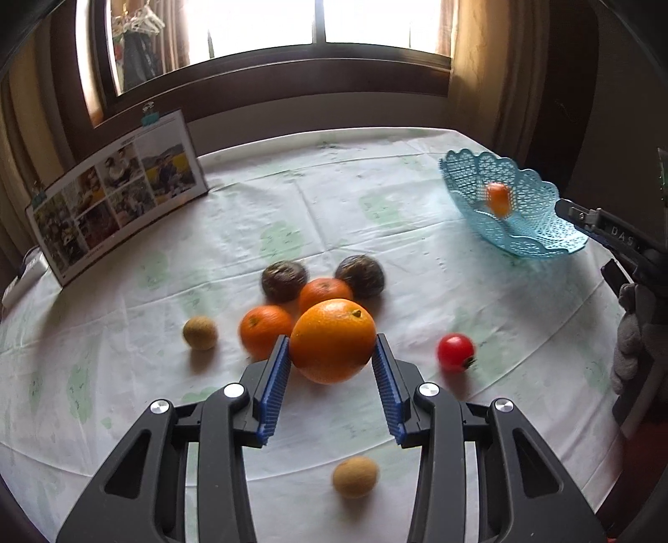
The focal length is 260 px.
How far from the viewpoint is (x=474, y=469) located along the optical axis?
114mm

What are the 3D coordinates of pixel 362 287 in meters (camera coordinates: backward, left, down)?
(-0.201, -0.024, 0.009)

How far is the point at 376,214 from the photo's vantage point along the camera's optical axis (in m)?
0.289

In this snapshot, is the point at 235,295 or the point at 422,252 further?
the point at 422,252

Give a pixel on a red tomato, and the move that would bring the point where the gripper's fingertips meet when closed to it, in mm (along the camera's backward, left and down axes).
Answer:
[455,351], offset (-22, -84, 16)

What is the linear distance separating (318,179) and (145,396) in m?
0.331

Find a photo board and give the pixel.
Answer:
(113, 196)

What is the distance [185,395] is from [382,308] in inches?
6.72

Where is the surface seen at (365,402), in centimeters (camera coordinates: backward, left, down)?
(-15.7, -2.3, 8.4)

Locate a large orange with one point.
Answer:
(333, 341)

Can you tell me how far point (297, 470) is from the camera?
0.414 ft

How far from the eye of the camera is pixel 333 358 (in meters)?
0.100

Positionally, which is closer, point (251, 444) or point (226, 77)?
point (251, 444)

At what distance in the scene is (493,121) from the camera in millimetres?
644

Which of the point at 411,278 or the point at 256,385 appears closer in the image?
the point at 256,385

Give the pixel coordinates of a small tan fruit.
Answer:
(355, 476)

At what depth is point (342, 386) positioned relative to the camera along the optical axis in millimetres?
164

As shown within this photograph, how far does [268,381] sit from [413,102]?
940 millimetres

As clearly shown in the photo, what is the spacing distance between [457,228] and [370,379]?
0.204 m

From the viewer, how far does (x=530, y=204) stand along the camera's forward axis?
28.6cm

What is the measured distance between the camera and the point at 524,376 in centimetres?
15.3

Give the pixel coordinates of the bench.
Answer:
(125, 376)
